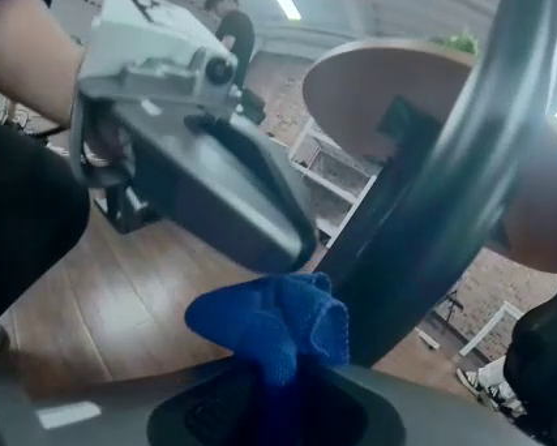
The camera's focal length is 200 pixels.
Q: please estimate depth for the point at (295, 85)
Answer in feet. A rough figure will do. Use a full sentence.
A: The point at (295, 85) appears at a camera distance of 10 feet.
Q: Is the point at (324, 159) set back farther from the camera than the point at (148, 330)? Write 1 for yes and 0 for no.
A: 1
Q: Are the camera and the point at (337, 211) separated by more than 20 feet? Write 1 for yes and 0 for no.
A: 0
Q: The point at (168, 258) is less than 1 foot from camera, true? Write 1 for yes and 0 for no.
A: 0
Q: From this vantage point, how far off is the point at (462, 292) (feet)? A rough figure will do. Use a full sentence.
A: The distance from the camera to the point at (462, 292) is 6 feet.
Q: In this image, is the point at (141, 281) over 0.74 feet away from the camera? Write 1 for yes and 0 for no.
A: 1
